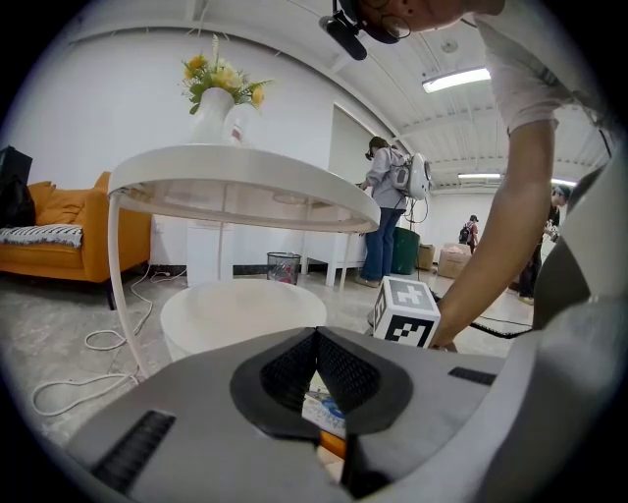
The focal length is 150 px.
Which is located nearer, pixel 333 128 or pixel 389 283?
pixel 389 283

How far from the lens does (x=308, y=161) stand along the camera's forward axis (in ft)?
5.104

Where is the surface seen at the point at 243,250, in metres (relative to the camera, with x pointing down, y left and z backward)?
(-0.018, 0.652, -1.281)

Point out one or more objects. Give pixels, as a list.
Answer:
- orange sofa [98, 234]

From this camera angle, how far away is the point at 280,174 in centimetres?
10.0

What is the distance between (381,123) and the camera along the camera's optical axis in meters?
2.235

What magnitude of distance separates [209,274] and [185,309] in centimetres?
71.9

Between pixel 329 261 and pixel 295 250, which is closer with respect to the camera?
pixel 329 261

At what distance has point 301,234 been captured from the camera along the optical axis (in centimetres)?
161.9

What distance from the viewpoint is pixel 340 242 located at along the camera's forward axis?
1.298m

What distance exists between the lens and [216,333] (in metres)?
0.238

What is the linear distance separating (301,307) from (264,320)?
0.124 meters

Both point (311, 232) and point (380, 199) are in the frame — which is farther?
point (311, 232)

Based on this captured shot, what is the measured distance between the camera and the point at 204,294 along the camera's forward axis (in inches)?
14.98

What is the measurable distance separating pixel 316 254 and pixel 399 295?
131.3cm

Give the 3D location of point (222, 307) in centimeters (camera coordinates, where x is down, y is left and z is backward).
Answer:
(14.7, 24.3, -33.8)

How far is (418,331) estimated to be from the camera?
0.454ft

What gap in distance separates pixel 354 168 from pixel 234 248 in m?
2.017
